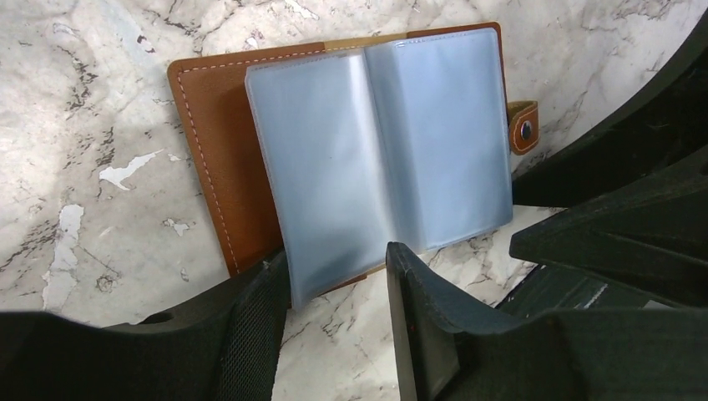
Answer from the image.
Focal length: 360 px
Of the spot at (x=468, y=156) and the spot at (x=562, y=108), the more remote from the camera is the spot at (x=562, y=108).
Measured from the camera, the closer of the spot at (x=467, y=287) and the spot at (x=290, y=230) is the spot at (x=290, y=230).
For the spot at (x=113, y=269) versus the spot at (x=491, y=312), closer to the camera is the spot at (x=491, y=312).
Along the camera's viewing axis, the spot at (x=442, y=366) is 57 mm out.
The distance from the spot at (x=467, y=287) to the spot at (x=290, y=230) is 125 mm.
